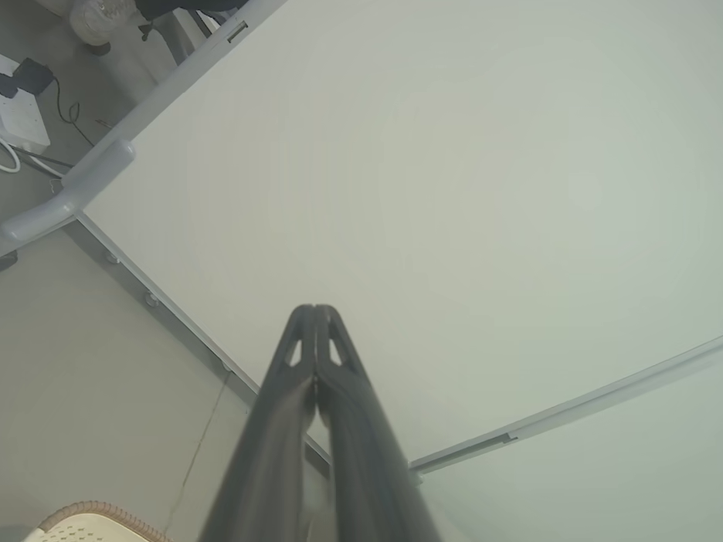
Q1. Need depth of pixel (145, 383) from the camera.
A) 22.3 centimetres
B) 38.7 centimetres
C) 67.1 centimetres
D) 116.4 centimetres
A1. C

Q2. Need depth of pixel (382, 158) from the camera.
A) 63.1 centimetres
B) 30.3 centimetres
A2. A

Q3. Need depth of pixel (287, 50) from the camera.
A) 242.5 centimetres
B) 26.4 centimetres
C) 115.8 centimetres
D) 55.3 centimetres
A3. D

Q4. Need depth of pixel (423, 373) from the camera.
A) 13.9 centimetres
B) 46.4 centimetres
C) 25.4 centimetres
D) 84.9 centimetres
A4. D

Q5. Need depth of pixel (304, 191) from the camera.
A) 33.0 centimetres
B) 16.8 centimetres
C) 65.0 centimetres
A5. C

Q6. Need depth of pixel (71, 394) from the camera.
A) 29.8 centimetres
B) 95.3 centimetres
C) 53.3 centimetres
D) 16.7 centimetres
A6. C

